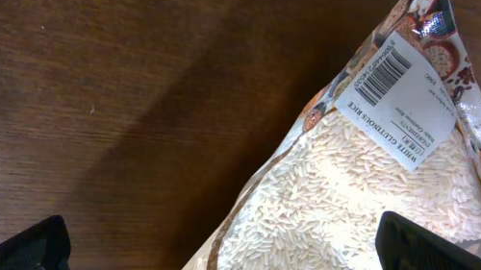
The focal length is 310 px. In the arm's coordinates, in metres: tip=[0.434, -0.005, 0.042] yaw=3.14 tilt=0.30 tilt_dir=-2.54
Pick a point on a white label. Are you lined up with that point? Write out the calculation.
White label: pixel (393, 101)
Going straight down, the gripper lands at: (195, 163)
Error right in the image ≈ 0.081 m
Error up in the image ≈ 0.031 m
Image right, in the arm's axes = (cos(yaw), sin(yaw)) = (cos(3.14), sin(3.14)) = (-1.000, 0.002)
Image up, in the arm's axes = (-sin(yaw), cos(yaw)) = (-0.002, -1.000)
Move = error right × image right + error up × image up = 0.081 × (-1.000, 0.002) + 0.031 × (-0.002, -1.000) = (-0.081, -0.031) m
Goal = tip + move = (0.434, -0.005) + (-0.081, -0.031) = (0.353, -0.036) m
Distance to move = √((-0.081)² + (-0.031)²) = 0.087 m
Lined up (within 0.02 m)? 0.087 ≥ 0.02, so no
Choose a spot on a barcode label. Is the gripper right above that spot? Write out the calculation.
Barcode label: pixel (393, 66)
Going straight down, the gripper lands at: (195, 163)
Error right in the image ≈ 0.079 m
Error up in the image ≈ 0.045 m
Image right, in the arm's axes = (cos(yaw), sin(yaw)) = (cos(3.14), sin(3.14)) = (-1.000, 0.002)
Image up, in the arm's axes = (-sin(yaw), cos(yaw)) = (-0.002, -1.000)
Move = error right × image right + error up × image up = 0.079 × (-1.000, 0.002) + 0.045 × (-0.002, -1.000) = (-0.079, -0.045) m
Goal = tip + move = (0.434, -0.005) + (-0.079, -0.045) = (0.355, -0.050) m
Distance to move = √((-0.079)² + (-0.045)²) = 0.091 m
Lined up (within 0.02 m)? 0.091 ≥ 0.02, so no
